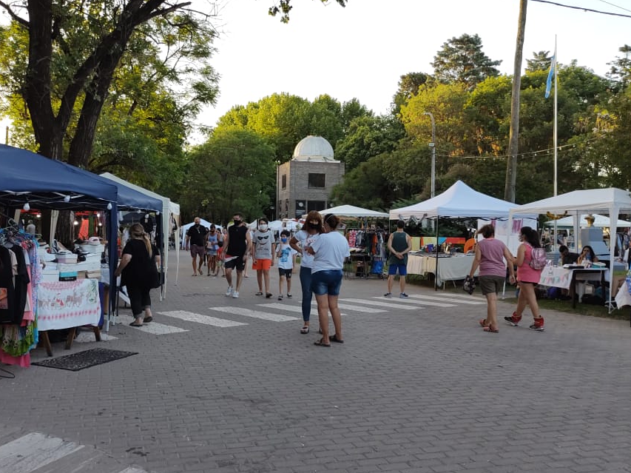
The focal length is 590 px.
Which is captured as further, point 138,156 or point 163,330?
point 138,156

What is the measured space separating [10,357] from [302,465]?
4.47 meters

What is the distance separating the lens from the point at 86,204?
9.96 m

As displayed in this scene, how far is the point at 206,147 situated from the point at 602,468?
52489mm

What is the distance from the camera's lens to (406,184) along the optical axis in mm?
45545

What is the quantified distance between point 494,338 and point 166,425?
617 cm

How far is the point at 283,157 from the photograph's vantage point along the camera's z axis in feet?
225

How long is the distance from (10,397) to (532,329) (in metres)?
8.41

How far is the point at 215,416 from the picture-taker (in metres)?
5.19

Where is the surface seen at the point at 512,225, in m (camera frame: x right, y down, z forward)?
(5.62, -0.31, 16.93)

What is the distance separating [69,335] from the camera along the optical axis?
795cm

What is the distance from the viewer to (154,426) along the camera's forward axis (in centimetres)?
487

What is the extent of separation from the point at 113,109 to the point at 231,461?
2355 centimetres

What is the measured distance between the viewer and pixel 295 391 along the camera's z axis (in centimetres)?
604

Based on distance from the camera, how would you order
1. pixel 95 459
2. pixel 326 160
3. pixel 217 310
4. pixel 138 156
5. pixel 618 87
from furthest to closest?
pixel 326 160 → pixel 618 87 → pixel 138 156 → pixel 217 310 → pixel 95 459

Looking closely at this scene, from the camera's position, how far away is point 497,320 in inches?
461

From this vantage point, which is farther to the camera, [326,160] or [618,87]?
[326,160]

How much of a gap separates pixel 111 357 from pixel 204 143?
48569 mm

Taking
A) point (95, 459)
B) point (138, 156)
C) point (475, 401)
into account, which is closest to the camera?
point (95, 459)

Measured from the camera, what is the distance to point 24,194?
30.4 ft

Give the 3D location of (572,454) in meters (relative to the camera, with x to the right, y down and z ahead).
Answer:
(1.96, 1.66, 4.49)

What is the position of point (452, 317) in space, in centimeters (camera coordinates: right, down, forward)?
(272, 162, 1172)

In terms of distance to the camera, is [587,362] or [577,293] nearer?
[587,362]
